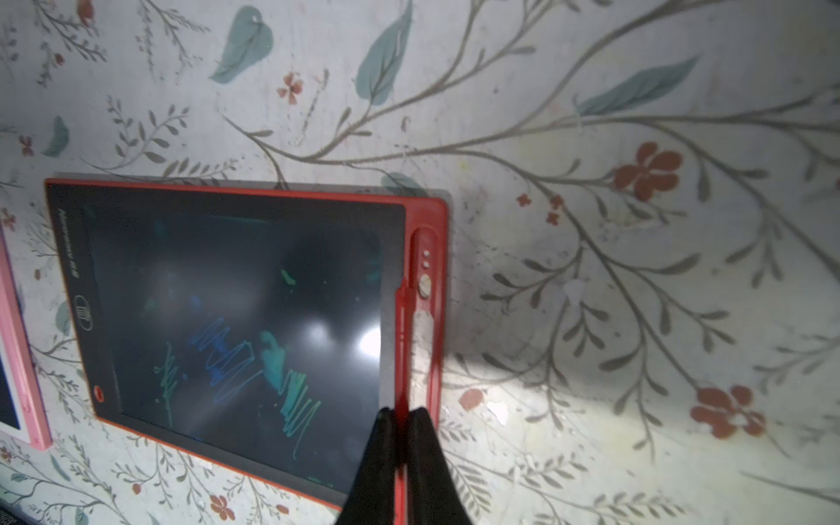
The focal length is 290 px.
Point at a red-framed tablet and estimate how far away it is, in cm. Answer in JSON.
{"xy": [246, 299], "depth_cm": 13.4}
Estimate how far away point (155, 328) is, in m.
0.156
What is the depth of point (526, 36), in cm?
8.8
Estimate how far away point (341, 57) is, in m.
0.105
